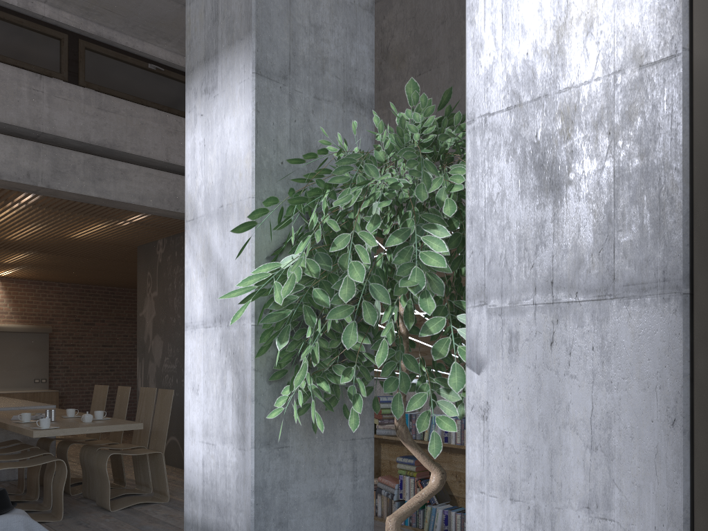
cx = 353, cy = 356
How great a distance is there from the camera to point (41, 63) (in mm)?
6243

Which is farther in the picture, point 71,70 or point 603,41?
point 71,70

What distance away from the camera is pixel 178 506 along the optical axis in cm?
622

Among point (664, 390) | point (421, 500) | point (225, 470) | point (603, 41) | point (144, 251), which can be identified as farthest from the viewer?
point (144, 251)

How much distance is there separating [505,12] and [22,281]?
14.2m

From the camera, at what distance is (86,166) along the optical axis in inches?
254

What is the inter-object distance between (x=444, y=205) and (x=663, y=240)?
1.70ft

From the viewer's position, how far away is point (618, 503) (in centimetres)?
98

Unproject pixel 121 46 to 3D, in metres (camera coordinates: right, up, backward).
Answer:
(-2.60, 3.46, -6.77)

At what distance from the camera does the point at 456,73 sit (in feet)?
17.8

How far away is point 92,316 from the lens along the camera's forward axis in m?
14.2

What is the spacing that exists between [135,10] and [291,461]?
6284 millimetres

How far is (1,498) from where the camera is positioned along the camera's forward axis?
4.11 metres

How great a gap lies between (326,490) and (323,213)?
881 mm

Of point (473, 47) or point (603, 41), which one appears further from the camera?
point (473, 47)

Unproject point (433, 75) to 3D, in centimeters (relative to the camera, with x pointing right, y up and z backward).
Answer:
(73, 260, -561)

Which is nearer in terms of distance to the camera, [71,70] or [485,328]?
[485,328]

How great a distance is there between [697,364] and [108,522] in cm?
567

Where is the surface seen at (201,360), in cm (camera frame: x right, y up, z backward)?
(-49, -1, -194)

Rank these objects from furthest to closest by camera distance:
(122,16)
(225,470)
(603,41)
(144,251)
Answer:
1. (144,251)
2. (122,16)
3. (225,470)
4. (603,41)

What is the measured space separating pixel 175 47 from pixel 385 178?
6867 millimetres

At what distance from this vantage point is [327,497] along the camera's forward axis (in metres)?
1.93

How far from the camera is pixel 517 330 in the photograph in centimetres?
111
